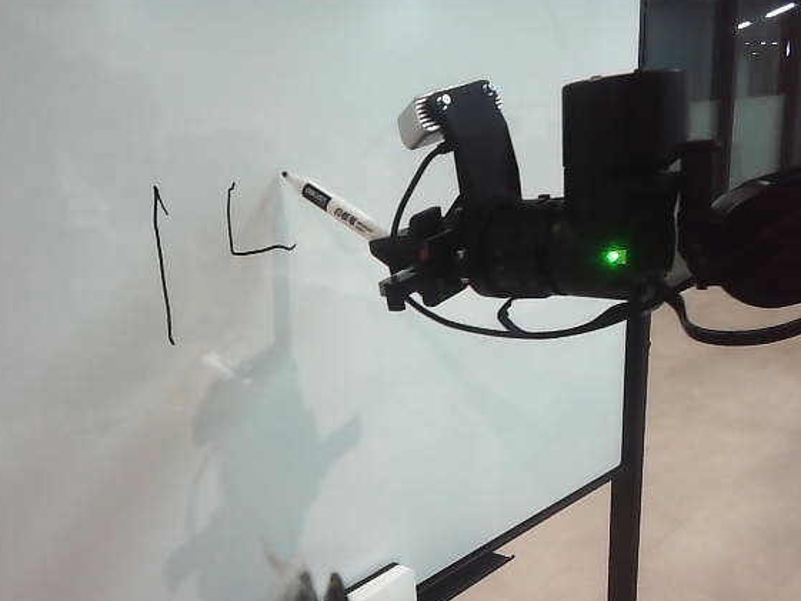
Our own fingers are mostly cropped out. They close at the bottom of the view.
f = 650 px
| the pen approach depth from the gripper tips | 42.2 centimeters |
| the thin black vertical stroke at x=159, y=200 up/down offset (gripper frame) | down by 6.3 centimeters |
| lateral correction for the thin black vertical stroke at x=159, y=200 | left |
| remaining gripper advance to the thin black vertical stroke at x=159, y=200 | 39.8 centimeters |
